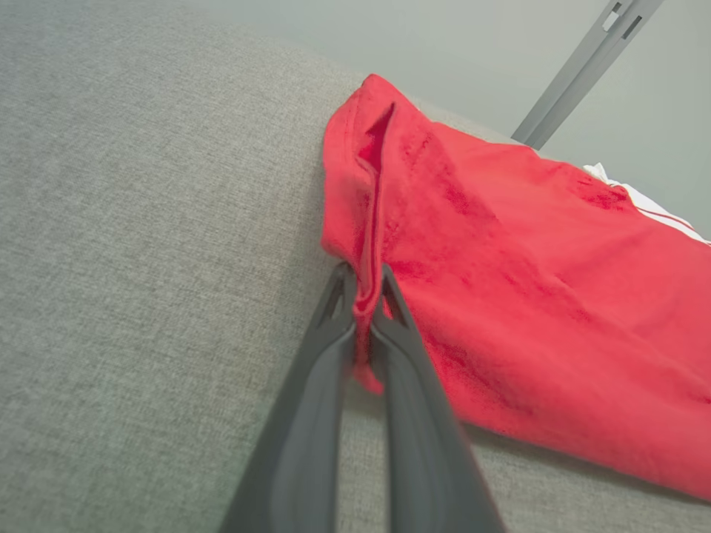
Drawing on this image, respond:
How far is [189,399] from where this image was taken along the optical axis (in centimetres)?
11.4

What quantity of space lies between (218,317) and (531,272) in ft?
0.47

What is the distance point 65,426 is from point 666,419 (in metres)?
0.23

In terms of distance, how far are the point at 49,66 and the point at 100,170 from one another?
0.09 m

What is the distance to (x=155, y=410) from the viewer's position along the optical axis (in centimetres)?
10.9

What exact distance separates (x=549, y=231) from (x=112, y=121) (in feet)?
0.85

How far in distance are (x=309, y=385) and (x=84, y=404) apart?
0.272ft

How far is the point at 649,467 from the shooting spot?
0.482 ft

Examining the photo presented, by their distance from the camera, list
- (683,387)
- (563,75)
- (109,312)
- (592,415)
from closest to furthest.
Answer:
1. (109,312)
2. (592,415)
3. (683,387)
4. (563,75)

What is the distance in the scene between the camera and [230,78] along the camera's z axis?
0.23 m

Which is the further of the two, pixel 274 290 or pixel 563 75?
pixel 563 75

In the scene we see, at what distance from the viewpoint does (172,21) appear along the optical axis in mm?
262

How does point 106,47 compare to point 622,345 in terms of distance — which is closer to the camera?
point 622,345

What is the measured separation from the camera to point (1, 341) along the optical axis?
4.11 inches

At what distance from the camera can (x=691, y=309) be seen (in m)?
0.24

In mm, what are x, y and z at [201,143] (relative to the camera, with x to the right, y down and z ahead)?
(-79, -64, 181)

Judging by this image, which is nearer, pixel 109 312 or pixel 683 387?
pixel 109 312

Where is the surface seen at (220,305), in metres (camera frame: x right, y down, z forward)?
(-0.050, 0.014, 0.134)

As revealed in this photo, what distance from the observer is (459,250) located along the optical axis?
0.556 feet

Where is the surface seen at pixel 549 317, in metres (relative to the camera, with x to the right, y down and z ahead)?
(0.093, 0.024, 0.173)

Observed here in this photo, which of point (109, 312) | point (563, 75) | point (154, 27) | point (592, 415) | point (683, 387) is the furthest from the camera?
point (563, 75)

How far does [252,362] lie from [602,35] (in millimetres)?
709

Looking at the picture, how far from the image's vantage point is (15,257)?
4.69 inches
